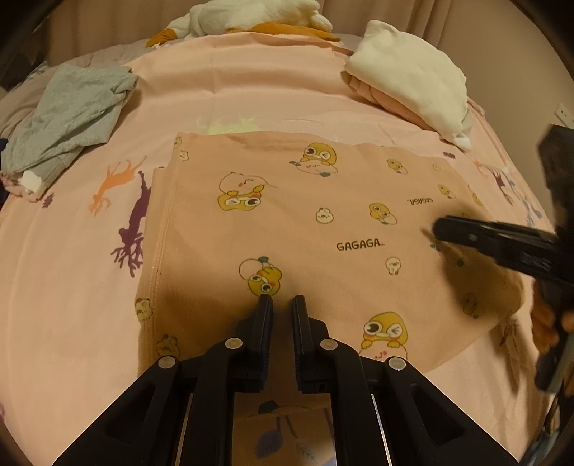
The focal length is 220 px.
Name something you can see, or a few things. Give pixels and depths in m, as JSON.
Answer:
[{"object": "peach cartoon-duck garment", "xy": [305, 229], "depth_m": 0.151}, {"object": "pink sheet", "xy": [250, 93], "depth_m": 0.295}]

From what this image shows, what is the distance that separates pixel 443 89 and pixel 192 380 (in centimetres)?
52.1

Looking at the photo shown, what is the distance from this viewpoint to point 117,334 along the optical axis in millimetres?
106

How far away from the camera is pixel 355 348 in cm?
11.6

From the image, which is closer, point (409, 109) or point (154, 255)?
point (154, 255)

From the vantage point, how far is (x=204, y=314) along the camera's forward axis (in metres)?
0.112

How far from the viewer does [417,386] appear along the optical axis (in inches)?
2.08

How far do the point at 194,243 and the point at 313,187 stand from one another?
0.102 m

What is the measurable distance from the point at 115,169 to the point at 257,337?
9.38 inches

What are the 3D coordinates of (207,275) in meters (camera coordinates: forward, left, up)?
(0.125, 0.047, -0.017)

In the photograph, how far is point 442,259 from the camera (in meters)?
0.156

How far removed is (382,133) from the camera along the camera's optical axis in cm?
27.3

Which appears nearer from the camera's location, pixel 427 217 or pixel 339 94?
pixel 427 217

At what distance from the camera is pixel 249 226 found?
0.478 feet

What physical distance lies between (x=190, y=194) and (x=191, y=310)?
0.290 feet

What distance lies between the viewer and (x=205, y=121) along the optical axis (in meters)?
0.237

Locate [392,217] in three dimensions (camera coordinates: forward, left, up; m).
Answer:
(0.173, -0.091, 0.025)

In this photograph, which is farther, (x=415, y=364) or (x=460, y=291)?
(x=460, y=291)
